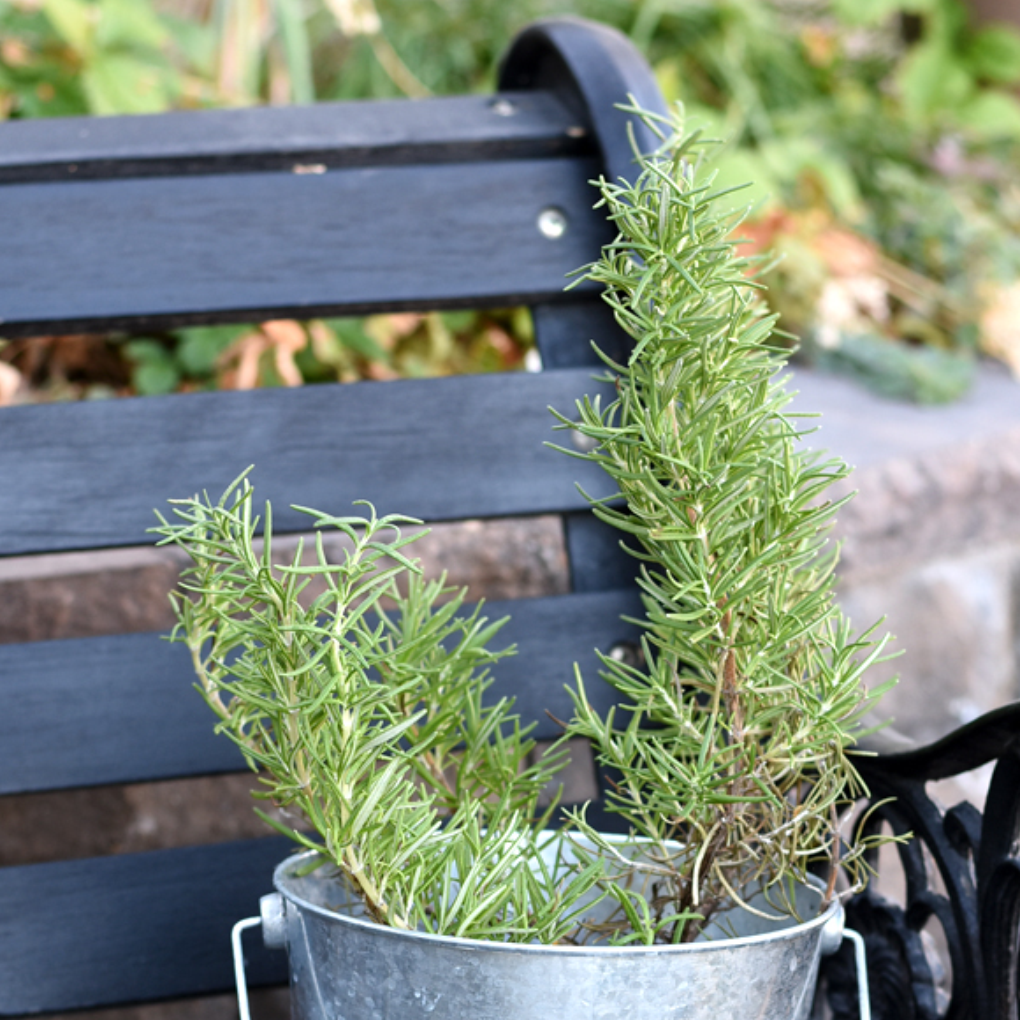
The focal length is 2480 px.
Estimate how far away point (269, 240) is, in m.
1.32
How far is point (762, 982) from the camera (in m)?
1.03
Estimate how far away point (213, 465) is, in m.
1.29
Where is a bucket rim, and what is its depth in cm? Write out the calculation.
Location: (549, 950)
Edges: (275, 887), (829, 924)
Size in the image = √((829 − 275)² + (924 − 887)²) = 555 px
Actual size ≈ 23.4 cm
Distance from the camera = focal length × actual size ÷ size in the image = 2480 × 23.4 ÷ 555 = 104.6 cm
